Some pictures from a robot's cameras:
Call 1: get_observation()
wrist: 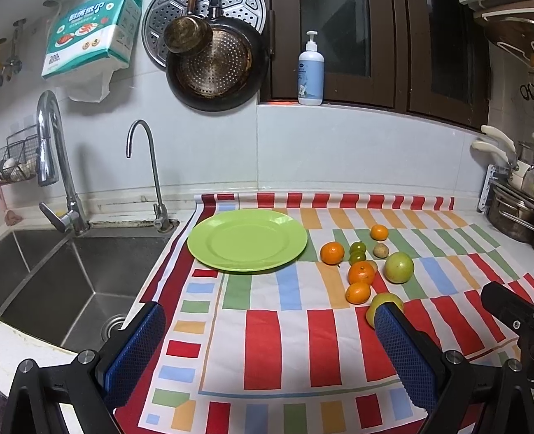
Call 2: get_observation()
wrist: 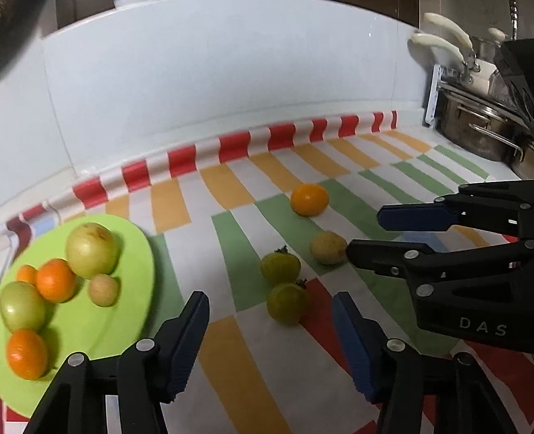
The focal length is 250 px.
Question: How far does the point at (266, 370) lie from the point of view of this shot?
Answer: The point at (266, 370) appears at a camera distance of 13.4 cm.

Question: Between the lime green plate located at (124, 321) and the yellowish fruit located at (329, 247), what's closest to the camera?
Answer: Looking at the lime green plate located at (124, 321) and the yellowish fruit located at (329, 247), what sits nearer the lens is the lime green plate.

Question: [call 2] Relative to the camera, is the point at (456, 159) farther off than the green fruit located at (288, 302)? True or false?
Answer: true

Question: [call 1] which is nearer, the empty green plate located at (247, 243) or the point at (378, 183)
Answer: Of the two, the empty green plate located at (247, 243) and the point at (378, 183), the one nearest the camera is the empty green plate located at (247, 243).

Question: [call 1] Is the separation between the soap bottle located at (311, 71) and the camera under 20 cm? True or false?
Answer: false

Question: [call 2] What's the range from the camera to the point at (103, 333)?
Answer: The depth at the point at (103, 333) is 14.4 cm.

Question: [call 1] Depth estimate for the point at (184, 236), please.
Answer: The point at (184, 236) lies at roughly 49.6 cm from the camera.

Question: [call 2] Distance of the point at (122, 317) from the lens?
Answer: The estimated depth of the point at (122, 317) from the camera is 14.9 cm.

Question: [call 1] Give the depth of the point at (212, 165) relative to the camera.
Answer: The range from the camera to the point at (212, 165) is 60.3 cm.

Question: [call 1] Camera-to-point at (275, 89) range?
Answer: Looking through the camera, the point at (275, 89) is about 58.4 cm away.

